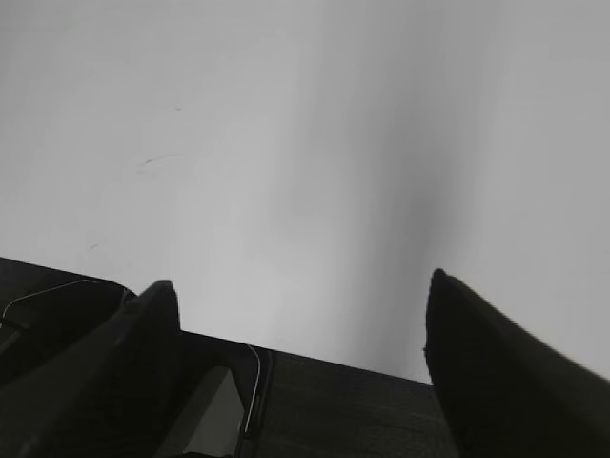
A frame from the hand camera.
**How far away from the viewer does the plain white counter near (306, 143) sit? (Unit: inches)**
14.5 inches

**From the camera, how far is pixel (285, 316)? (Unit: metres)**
0.358 metres

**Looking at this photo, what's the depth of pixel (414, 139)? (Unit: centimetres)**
37.0 centimetres

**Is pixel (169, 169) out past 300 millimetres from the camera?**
Yes

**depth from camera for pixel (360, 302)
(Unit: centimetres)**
36.0 centimetres

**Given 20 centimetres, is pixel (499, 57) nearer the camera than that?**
No

